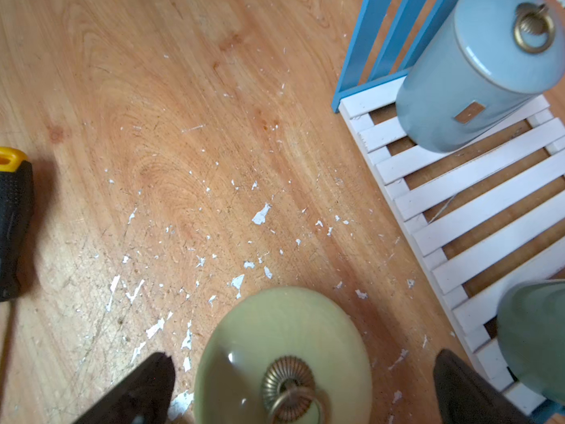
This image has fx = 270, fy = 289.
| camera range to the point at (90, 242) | 213 millimeters. |
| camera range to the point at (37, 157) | 226 millimeters. |
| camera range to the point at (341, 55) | 281 millimeters. |
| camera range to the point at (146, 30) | 267 millimeters. |
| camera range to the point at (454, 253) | 233 millimeters. |
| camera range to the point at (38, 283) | 203 millimeters. |
